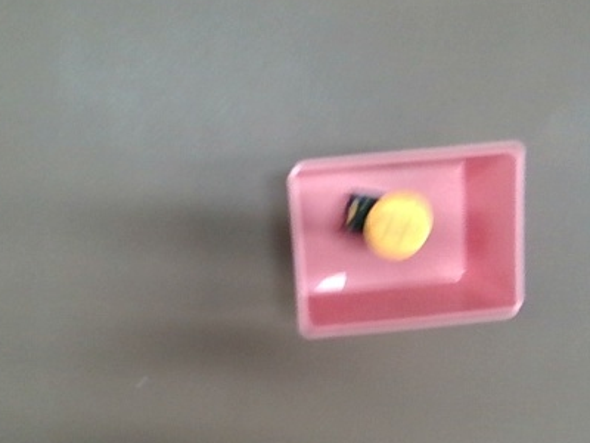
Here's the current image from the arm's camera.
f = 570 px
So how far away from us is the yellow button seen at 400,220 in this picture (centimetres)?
Depth: 34.2 centimetres.
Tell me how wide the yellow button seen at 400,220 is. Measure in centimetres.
About 4.0 centimetres.
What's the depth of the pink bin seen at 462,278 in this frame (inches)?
16.9 inches or so.
